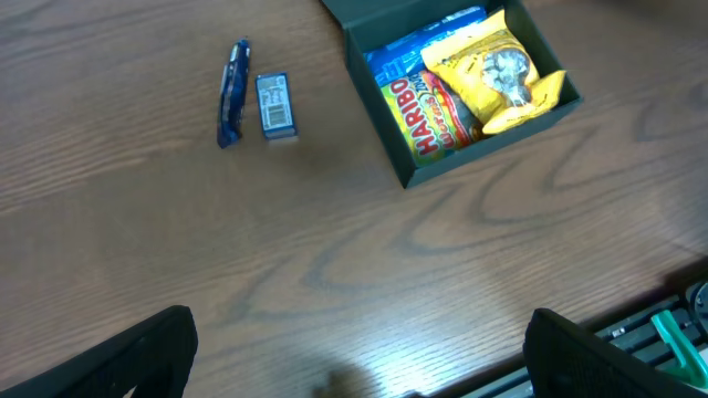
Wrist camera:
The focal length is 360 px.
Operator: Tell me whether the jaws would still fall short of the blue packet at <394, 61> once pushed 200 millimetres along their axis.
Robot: yes
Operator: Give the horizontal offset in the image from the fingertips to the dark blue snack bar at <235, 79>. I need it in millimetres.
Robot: About 149 millimetres to the left.
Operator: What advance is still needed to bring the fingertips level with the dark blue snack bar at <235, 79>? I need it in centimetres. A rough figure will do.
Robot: Around 39 centimetres to go.
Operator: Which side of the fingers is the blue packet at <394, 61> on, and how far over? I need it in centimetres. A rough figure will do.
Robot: For the blue packet at <394, 61>: 5 centimetres to the right.
